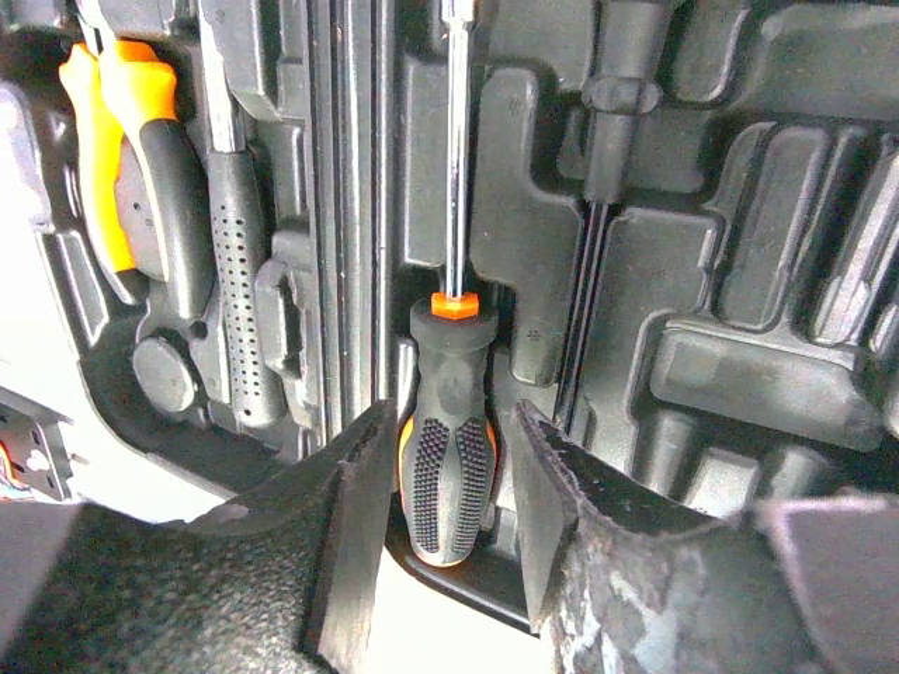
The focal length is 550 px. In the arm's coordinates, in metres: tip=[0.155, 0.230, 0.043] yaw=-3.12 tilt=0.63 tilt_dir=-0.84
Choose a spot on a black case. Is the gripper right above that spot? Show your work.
Black case: pixel (731, 365)
Where the gripper would land: (472, 390)
Offset right in the picture ≈ 0.066 m
Offset up in the picture ≈ 0.016 m
Picture right, in the arm's axes = (cos(yaw), sin(yaw)) = (cos(-3.12), sin(-3.12)) = (-1.000, -0.022)
Picture up, in the arm's axes = (-sin(yaw), cos(yaw)) = (0.022, -1.000)
Move = offset right · picture right + offset up · picture up = 0.066 · (-1.000, -0.022) + 0.016 · (0.022, -1.000) = (-0.066, -0.017) m
Goal = tip + move = (0.155, 0.230) + (-0.066, -0.017) = (0.089, 0.213) m
Distance to move = √((-0.066)² + (-0.017)²) = 0.068 m
Lined up (within 0.02 m)? 0.068 ≥ 0.02, so no
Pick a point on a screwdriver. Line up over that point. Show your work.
Screwdriver: pixel (445, 469)
Where the gripper would land: (472, 390)
Offset right in the picture ≈ -0.006 m
Offset up in the picture ≈ -0.027 m
Picture right, in the arm's axes = (cos(yaw), sin(yaw)) = (cos(-3.12), sin(-3.12)) = (-1.000, -0.022)
Picture up, in the arm's axes = (-sin(yaw), cos(yaw)) = (0.022, -1.000)
Move = offset right · picture right + offset up · picture up = -0.006 · (-1.000, -0.022) + (-0.027) · (0.022, -1.000) = (0.005, 0.027) m
Goal = tip + move = (0.155, 0.230) + (0.005, 0.027) = (0.160, 0.257) m
Distance to move = √(0.005² + 0.027²) = 0.027 m
Lined up already (within 0.02 m)? 0.027 ≥ 0.02, so no
